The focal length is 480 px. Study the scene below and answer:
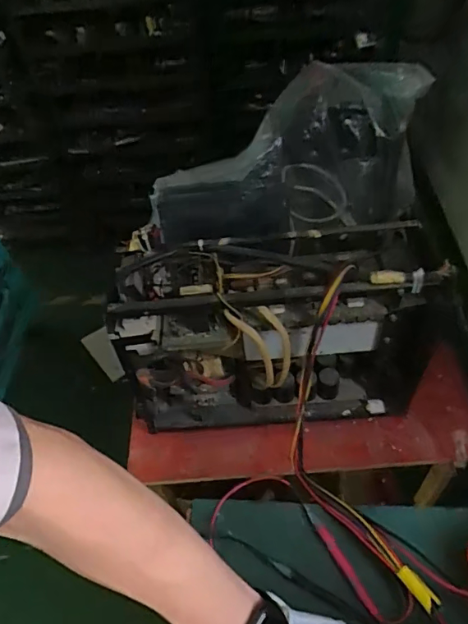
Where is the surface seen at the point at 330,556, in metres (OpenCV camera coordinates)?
(0.111, 0.282, 0.552)

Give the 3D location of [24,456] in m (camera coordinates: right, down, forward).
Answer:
(-0.116, 0.080, 0.264)

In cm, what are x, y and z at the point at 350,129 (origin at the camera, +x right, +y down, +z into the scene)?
(19.5, -30.6, 80.1)

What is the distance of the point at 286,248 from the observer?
0.735 metres

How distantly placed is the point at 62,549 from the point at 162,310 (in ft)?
1.276

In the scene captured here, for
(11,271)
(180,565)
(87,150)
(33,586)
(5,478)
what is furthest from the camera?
(87,150)

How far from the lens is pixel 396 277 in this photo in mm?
626

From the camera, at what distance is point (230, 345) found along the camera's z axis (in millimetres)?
683

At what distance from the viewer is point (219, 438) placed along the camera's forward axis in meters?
0.851

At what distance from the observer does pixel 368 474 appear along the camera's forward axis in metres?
1.150

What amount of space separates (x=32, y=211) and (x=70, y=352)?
2.111 feet

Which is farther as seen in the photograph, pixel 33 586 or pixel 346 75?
pixel 33 586

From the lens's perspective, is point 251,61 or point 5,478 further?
point 251,61

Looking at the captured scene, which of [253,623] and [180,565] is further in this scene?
[253,623]

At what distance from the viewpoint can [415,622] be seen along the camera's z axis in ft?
1.634

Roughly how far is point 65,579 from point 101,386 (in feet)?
1.967

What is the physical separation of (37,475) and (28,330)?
62.38 inches

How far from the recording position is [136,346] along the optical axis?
71.0 centimetres

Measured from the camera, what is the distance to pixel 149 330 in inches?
26.69

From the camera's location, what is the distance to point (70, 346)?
174.3 cm

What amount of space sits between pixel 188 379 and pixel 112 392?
3.254 ft

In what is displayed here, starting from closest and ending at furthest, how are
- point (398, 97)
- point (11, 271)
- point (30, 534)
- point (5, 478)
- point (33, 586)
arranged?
1. point (5, 478)
2. point (30, 534)
3. point (398, 97)
4. point (33, 586)
5. point (11, 271)

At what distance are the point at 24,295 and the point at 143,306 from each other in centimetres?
126.6
